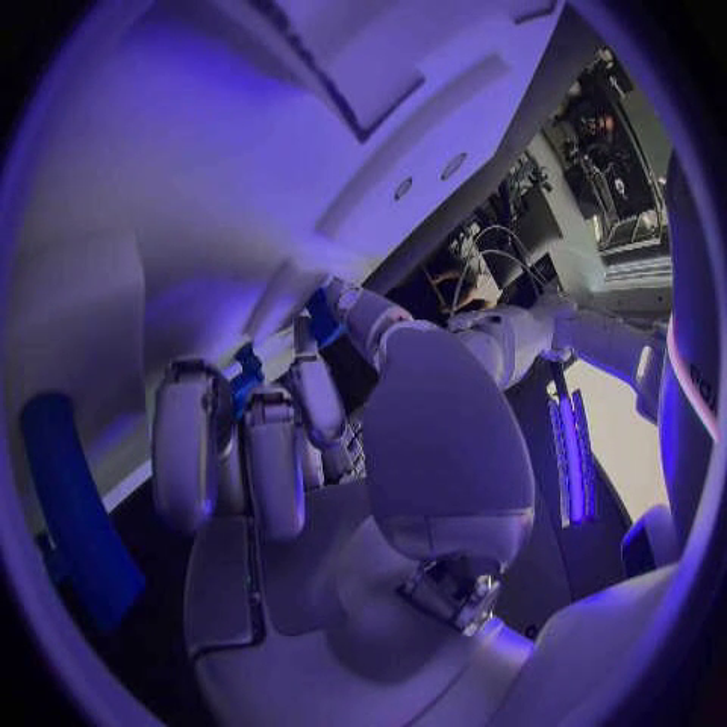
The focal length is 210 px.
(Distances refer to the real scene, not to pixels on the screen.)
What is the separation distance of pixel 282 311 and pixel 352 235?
59 mm

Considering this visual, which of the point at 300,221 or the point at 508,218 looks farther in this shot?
the point at 508,218

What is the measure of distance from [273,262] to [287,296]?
0.03 m

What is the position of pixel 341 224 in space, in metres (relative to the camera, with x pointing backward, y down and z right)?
(-0.096, -0.057, -0.008)

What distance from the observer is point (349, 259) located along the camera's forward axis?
0.14 meters

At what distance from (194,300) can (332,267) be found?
89 mm

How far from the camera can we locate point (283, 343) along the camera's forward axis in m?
0.21

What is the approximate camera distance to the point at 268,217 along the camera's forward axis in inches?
2.39

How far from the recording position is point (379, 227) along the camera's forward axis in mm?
128

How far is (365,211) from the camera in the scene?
0.10 m

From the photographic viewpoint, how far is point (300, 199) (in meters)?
0.06

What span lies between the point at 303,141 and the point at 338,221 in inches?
1.89

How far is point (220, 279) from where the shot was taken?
65 millimetres

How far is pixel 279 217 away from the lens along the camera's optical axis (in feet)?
0.21

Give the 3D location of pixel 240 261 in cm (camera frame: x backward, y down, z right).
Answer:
(-6.7, -3.1, -4.4)

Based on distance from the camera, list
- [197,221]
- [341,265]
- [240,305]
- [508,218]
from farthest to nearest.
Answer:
[508,218] → [341,265] → [240,305] → [197,221]

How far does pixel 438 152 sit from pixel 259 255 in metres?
0.10

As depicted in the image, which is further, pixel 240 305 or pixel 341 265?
pixel 341 265

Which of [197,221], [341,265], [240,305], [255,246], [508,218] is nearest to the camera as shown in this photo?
[197,221]

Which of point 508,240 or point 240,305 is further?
point 508,240

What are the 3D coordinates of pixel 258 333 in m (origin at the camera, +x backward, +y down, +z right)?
(-0.124, -0.015, -0.064)

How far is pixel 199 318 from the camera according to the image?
71mm

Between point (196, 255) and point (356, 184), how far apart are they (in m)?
0.07
